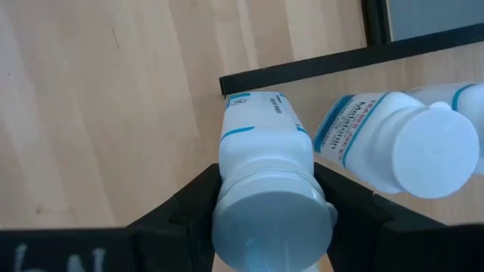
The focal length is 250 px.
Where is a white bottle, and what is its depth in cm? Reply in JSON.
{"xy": [402, 142], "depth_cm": 10.4}
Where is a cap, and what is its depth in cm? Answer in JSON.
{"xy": [273, 229], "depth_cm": 7.3}
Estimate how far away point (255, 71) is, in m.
0.144
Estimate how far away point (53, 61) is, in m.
0.305
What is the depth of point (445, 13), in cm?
30.8
